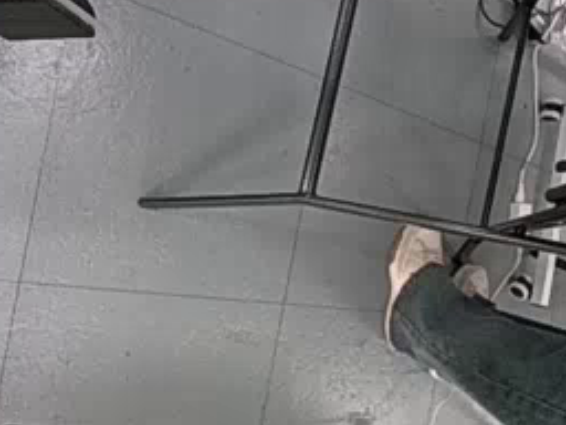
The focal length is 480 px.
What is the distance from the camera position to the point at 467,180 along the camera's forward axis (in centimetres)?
104.1

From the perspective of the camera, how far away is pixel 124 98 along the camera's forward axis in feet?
2.318

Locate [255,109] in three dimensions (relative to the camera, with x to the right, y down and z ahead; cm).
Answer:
(-4.2, -16.7, 79.7)

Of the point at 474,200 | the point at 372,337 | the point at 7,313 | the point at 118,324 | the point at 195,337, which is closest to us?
the point at 7,313

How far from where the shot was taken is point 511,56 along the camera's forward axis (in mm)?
1079

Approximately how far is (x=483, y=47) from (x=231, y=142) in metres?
0.635

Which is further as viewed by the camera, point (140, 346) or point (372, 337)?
point (372, 337)

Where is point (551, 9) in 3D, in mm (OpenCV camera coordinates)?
(664, -503, 1131)

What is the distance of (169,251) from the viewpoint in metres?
0.750

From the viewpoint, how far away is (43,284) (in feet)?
2.215

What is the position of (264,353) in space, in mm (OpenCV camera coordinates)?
(-31, 245, 836)

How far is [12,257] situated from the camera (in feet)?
2.154

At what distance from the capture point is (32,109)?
0.657m

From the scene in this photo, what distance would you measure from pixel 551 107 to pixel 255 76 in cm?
77.6

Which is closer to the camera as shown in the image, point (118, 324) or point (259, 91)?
point (118, 324)

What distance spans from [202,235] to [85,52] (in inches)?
11.79

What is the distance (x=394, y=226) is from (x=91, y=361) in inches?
22.94

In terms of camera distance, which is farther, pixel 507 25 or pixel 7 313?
pixel 507 25

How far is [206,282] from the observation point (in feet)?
2.558

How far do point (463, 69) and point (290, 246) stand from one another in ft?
1.805

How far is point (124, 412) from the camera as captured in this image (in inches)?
28.87

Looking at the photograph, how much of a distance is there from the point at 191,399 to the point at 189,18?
1.928 ft

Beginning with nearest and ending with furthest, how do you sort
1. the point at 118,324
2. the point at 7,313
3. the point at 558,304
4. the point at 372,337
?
the point at 7,313, the point at 118,324, the point at 372,337, the point at 558,304
